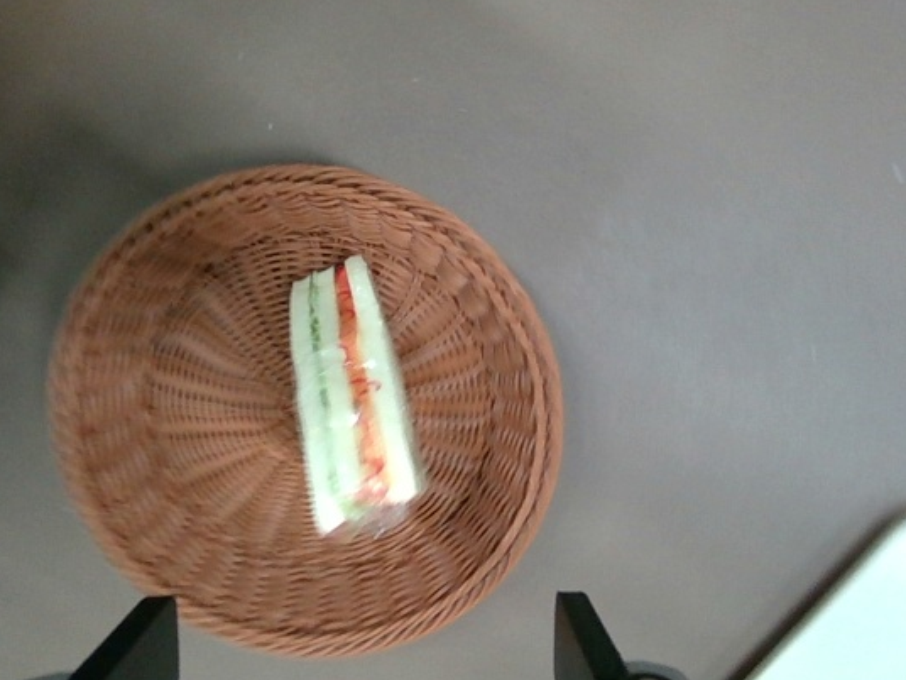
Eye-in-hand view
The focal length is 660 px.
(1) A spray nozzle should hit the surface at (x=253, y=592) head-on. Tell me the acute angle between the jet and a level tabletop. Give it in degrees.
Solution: 34 deg
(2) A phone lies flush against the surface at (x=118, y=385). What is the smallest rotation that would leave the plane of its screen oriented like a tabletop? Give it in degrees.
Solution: 57 deg
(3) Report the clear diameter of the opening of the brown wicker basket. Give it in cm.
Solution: 27.6 cm
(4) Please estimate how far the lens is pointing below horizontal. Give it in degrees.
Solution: 79 deg
